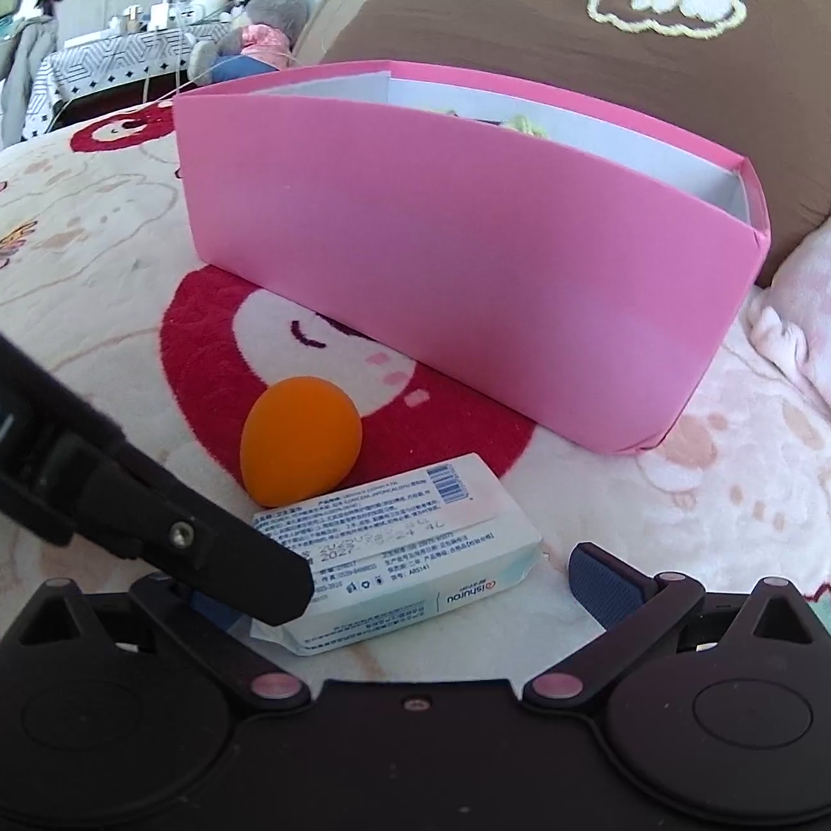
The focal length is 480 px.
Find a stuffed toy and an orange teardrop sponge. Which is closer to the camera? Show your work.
Stuffed toy: at (212, 59), depth ≈ 76.2 cm
Orange teardrop sponge: at (300, 442), depth ≈ 14.5 cm
Comparison: 14.5 < 76.2
Closer to the camera: orange teardrop sponge
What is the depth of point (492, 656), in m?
0.129
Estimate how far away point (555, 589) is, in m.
0.145
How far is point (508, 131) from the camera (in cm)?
12.0
